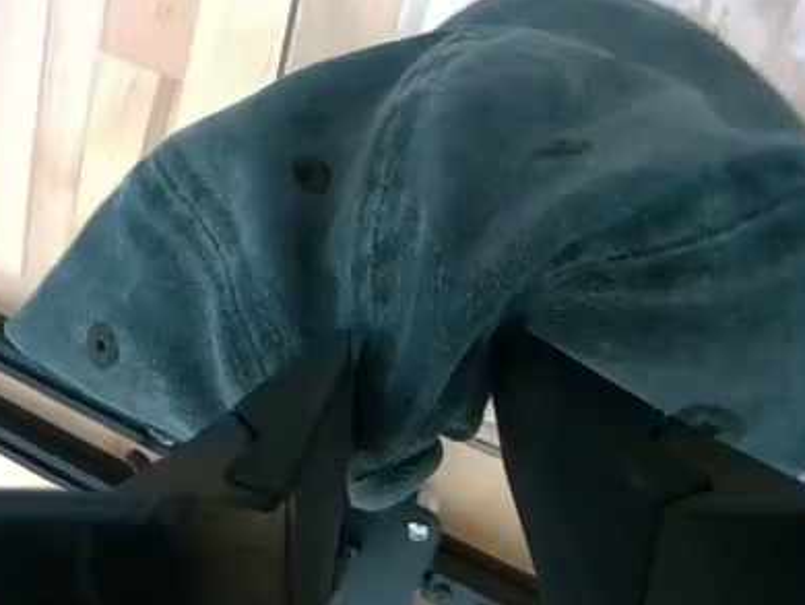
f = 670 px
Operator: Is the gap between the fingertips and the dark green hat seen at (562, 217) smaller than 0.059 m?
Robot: Yes
